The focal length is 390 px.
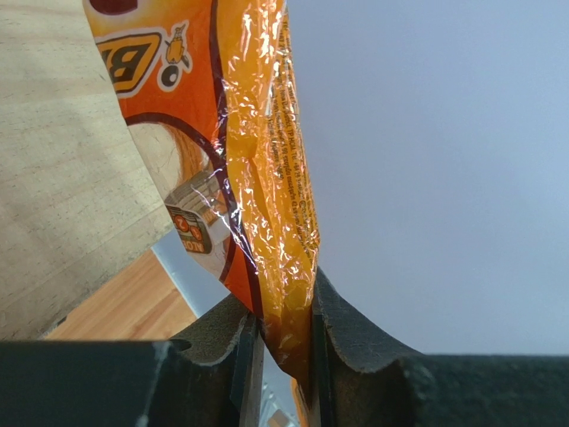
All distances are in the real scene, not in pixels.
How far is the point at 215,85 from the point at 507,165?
2.264 ft

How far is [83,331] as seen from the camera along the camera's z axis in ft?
1.956

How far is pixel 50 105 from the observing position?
16.0cm

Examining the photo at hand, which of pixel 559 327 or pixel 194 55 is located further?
pixel 559 327

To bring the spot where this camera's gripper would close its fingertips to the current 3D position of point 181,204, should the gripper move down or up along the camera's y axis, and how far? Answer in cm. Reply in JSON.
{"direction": "up", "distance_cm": 2.2}

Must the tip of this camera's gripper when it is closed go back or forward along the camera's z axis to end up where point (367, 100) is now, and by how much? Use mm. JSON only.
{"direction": "forward", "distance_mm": 514}

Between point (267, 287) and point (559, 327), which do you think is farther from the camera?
point (559, 327)

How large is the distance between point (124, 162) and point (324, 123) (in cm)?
54.4

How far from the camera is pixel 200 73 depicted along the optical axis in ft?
0.277

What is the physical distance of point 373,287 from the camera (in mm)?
784

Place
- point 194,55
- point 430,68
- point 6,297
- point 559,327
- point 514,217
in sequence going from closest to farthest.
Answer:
point 194,55 < point 6,297 < point 430,68 < point 514,217 < point 559,327

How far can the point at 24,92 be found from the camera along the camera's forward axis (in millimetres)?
152

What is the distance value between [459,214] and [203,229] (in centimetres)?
69.0

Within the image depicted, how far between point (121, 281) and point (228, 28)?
698mm

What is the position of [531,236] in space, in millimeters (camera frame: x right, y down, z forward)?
(443, 42, 681)

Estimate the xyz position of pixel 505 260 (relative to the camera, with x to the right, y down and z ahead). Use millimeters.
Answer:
(410, 86, 706)

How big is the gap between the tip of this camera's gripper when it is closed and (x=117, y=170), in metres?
0.094

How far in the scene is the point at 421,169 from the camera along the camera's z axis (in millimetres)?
683

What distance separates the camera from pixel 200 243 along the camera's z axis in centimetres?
9.6

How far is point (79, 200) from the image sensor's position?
0.507 ft

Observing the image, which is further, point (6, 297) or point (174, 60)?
point (6, 297)

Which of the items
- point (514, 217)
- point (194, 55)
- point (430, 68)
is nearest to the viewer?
point (194, 55)

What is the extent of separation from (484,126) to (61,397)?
0.717 meters

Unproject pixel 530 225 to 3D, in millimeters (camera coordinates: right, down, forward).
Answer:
(437, 21, 674)

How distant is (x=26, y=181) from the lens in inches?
5.42

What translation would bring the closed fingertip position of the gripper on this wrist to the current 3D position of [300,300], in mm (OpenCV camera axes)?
(4, 3, -48)

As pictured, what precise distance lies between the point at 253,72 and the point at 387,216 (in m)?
0.673
